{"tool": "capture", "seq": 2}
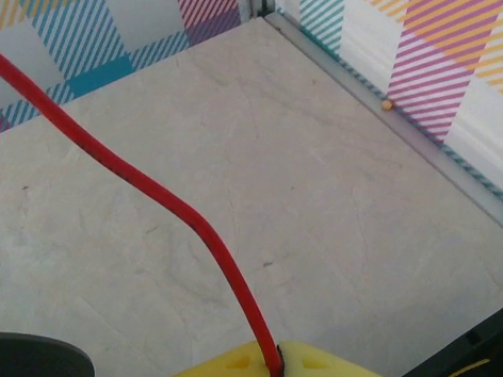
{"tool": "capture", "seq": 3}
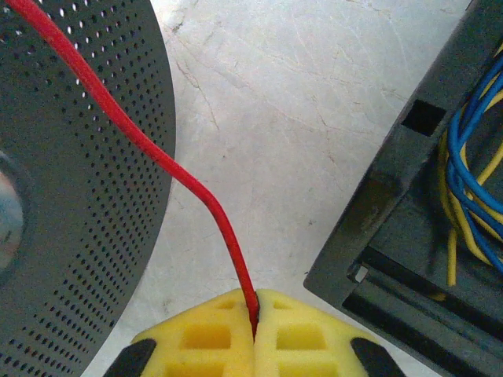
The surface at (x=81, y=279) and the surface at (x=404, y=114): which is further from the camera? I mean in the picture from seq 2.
The surface at (x=404, y=114).
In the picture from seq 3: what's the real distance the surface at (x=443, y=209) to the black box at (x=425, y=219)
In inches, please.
0.3 in.
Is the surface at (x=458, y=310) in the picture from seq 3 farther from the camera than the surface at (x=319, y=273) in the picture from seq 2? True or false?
False.
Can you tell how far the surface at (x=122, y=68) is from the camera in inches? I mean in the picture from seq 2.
23.1 in.
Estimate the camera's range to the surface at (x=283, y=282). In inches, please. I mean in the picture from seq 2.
13.7 in.
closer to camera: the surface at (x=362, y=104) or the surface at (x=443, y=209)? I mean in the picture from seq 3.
The surface at (x=443, y=209).
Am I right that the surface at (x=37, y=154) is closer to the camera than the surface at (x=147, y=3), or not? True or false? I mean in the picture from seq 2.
True.
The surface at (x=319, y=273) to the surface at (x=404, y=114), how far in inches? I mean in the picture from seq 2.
8.7 in.
